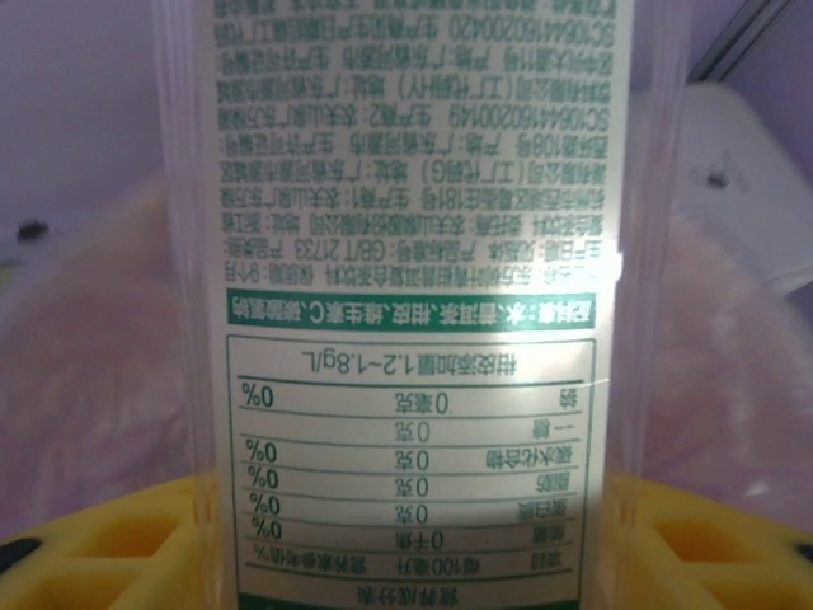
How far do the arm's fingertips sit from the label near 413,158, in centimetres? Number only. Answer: 5.9
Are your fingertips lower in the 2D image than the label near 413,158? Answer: yes
